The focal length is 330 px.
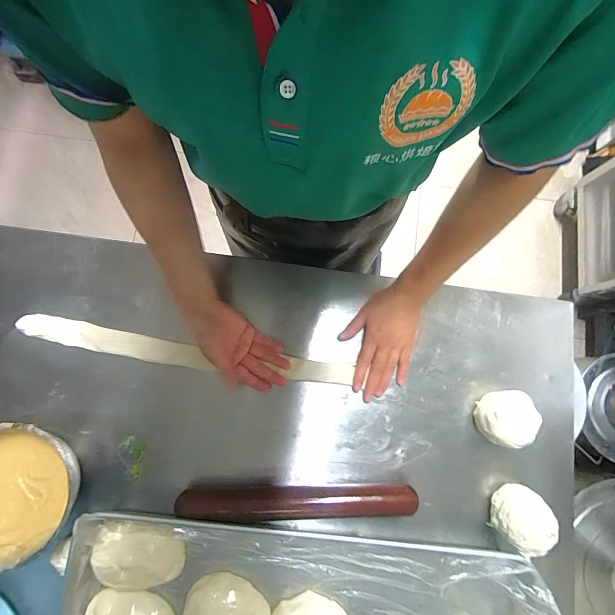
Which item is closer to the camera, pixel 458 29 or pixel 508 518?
pixel 458 29

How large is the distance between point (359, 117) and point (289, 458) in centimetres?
45.1

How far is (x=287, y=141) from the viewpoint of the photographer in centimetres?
21.8

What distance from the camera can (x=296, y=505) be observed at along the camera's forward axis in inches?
18.25

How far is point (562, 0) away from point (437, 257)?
29.9cm

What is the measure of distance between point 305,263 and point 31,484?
1.843 ft

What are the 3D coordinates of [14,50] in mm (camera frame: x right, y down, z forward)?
(-1217, -1067, 1365)

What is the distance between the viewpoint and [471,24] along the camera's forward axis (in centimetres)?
15.7

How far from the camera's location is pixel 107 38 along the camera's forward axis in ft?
0.618

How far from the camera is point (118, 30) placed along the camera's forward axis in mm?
180

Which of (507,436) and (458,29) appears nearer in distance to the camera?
(458,29)

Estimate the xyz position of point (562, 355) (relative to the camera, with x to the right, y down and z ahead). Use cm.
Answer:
(40.6, 7.7, 52.4)

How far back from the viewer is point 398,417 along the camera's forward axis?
49.5 centimetres

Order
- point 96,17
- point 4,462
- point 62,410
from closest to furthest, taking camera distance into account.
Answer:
point 96,17
point 4,462
point 62,410

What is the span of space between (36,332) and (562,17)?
65.7cm

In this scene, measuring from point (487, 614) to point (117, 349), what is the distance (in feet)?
2.086

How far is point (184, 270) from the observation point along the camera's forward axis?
41.2cm

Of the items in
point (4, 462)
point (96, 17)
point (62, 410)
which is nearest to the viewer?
point (96, 17)

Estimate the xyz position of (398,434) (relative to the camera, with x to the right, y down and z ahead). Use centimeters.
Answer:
(13.5, 19.0, 49.1)

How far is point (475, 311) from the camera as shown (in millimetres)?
527

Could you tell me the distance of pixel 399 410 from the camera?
497 mm

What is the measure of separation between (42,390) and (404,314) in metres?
0.549
